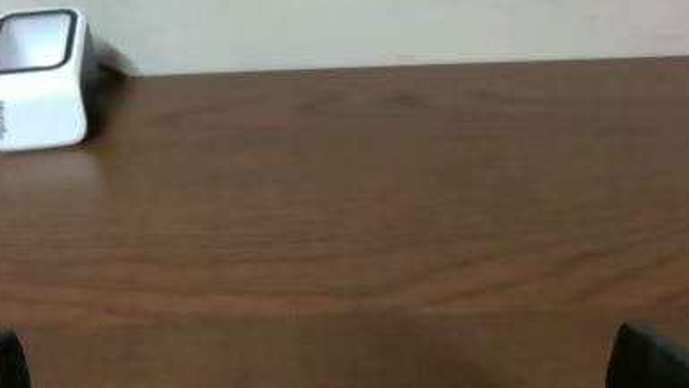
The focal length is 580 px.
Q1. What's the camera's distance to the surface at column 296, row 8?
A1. 0.574 m

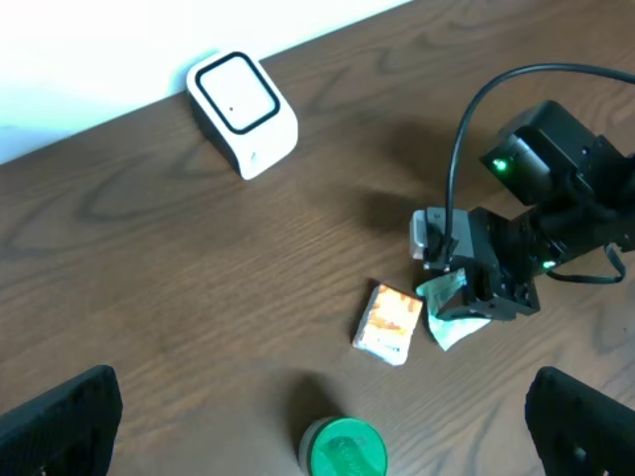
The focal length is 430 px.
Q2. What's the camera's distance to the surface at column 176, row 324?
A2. 0.453 m

